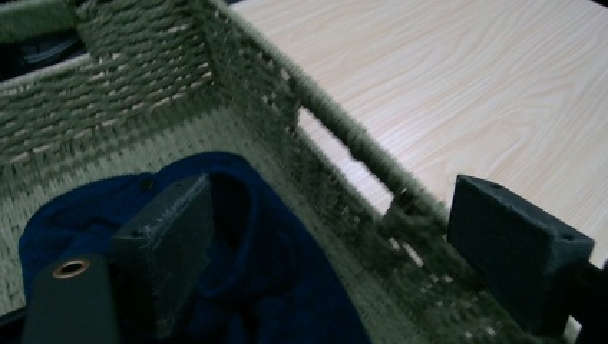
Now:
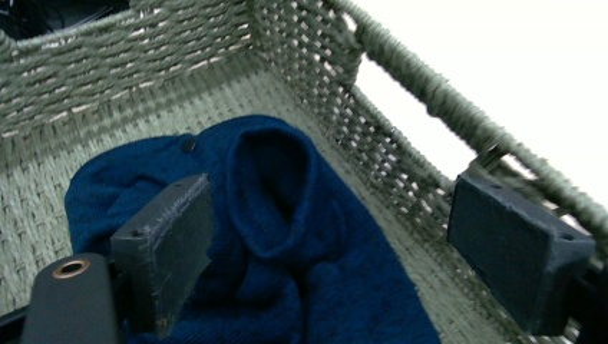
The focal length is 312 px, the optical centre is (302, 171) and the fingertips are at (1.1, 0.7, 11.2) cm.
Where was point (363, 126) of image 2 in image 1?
[308, 163]
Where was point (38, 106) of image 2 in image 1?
out of view
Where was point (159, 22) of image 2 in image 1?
[119, 65]
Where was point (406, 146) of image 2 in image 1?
[343, 184]
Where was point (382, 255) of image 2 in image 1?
[328, 285]
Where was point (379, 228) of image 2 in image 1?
[327, 258]
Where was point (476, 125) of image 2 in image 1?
[387, 172]
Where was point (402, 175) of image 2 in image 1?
[345, 208]
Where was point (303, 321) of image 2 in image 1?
out of view
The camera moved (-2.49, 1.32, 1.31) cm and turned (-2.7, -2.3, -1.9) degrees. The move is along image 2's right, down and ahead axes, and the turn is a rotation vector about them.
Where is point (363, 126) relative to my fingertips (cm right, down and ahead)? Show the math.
In image 1: (308, 163)
Lens distortion: small
With the camera's turn undone = (308, 163) rotated by (2.7, 2.3, 1.9) degrees = (321, 149)
Parallax in x = 321 - 363 = -42 px
Pixels from centre = 321 - 302 = 19 px
Depth = (focal length × move right - pixels from centre × move ahead) / parallax = (312 × (-2.49) - 19 × 1.31) / (-42) = (-776.88 - 24.89) / (-42) = -801.77 / (-42) = 19.1 cm
Right of the camera = (x - centre x) × depth / focal length = (363 - 302) × 19.1 / 312 = 3.7 cm
Down from the camera = (y - centre y) × depth / focal length = (126 - 171) × 19.1 / 312 = -2.8 cm
From the fingertips = (right, down, depth) - fingertips = (3.7, -2.8, 19.1) - (1.1, 0.7, 11.2) = (2.6, -3.5, 7.9) cm
Between the fingers? no
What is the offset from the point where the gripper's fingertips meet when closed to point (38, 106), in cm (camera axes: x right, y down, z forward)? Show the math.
In image 1: out of view, so can't triangulate
Depth ≈ 23.2 cm
Right of the camera ≈ -19.9 cm
Down from the camera ≈ -4.9 cm
From the fingertips = (right, down, depth) - fingertips = (-19.9, -4.9, 23.2) - (1.1, 0.7, 11.2) = (-21.0, -5.6, 12.0) cm
Between the fingers? no
